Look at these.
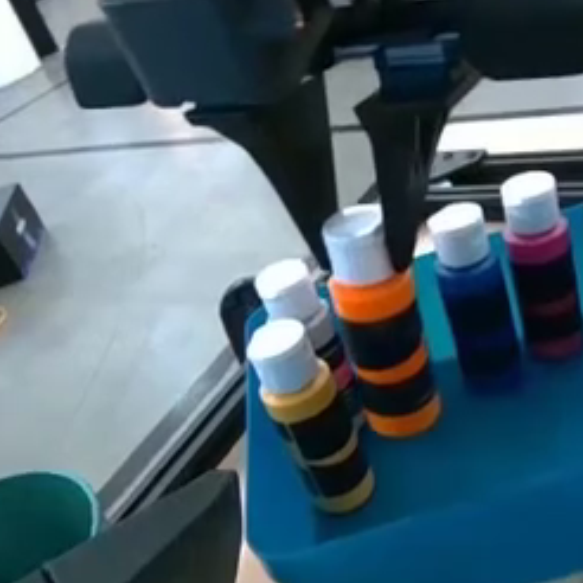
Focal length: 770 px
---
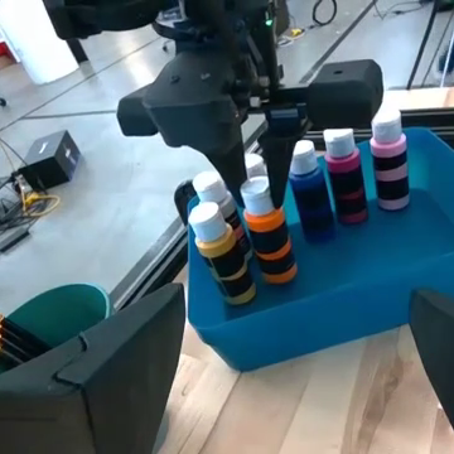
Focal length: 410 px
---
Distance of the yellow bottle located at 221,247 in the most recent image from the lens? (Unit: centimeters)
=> The z-distance from the camera to the yellow bottle located at 221,247 in the most recent image is 33.8 centimeters.
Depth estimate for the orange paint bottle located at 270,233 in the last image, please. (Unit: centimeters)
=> The orange paint bottle located at 270,233 in the last image sits 34.2 centimeters from the camera.
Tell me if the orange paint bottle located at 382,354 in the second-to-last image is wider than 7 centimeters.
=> nope
